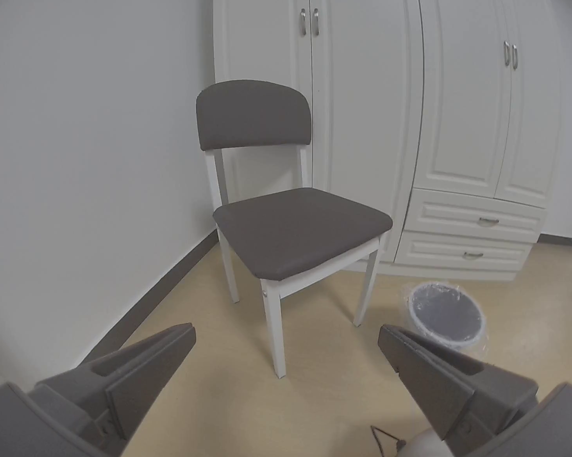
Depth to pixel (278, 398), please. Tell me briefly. The depth of pixel (278, 398) is 18.4 in.
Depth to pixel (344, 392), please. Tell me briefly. The depth of pixel (344, 392) is 18.6 in.
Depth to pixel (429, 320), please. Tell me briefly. The depth of pixel (429, 320) is 21.0 in.
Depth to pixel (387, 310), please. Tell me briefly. The depth of pixel (387, 310) is 29.2 in.
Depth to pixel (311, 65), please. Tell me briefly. The depth of pixel (311, 65) is 23.7 in.
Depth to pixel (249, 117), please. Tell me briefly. The depth of pixel (249, 117) is 21.8 in.
